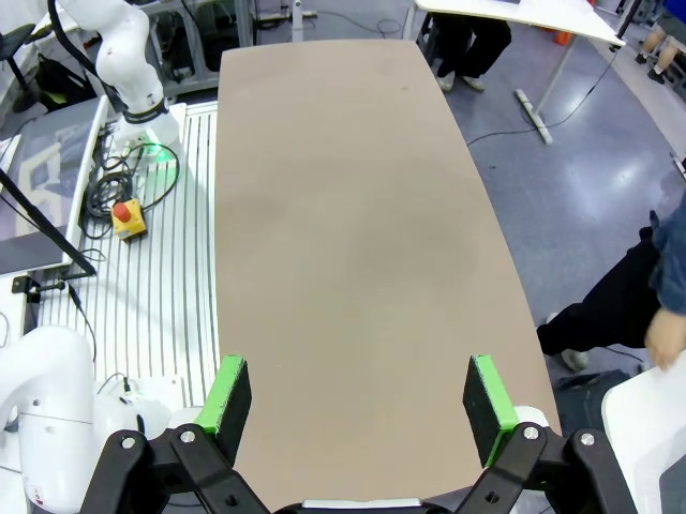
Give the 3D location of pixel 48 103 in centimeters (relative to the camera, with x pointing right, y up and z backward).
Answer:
(-164.9, 91.3, -157.4)

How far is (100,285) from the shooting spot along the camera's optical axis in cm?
82.8

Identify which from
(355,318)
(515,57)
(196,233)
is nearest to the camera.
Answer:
(355,318)

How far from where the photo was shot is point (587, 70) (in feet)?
8.750

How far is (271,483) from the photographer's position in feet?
1.836

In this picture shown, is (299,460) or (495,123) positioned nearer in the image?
(299,460)

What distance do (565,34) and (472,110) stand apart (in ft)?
5.763

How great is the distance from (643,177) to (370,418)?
2.770 metres

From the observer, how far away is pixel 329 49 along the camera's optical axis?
1028 mm

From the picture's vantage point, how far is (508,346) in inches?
27.14

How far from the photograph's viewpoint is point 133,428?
0.518 metres

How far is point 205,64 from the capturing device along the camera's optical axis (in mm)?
1956

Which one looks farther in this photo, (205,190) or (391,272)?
(205,190)

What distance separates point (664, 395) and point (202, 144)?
1386 mm

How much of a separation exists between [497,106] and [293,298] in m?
2.247

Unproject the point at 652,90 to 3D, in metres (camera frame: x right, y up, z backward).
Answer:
(3.122, 1.793, -2.740)

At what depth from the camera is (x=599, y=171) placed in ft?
6.981

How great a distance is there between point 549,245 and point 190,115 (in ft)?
5.831

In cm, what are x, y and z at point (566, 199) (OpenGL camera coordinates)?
(129.8, 39.4, -199.9)

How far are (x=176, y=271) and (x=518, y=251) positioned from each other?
5.254 ft

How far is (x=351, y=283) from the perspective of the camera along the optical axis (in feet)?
2.369

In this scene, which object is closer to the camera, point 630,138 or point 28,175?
point 28,175

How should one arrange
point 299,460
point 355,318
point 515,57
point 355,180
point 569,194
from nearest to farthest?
point 299,460 < point 355,318 < point 355,180 < point 569,194 < point 515,57
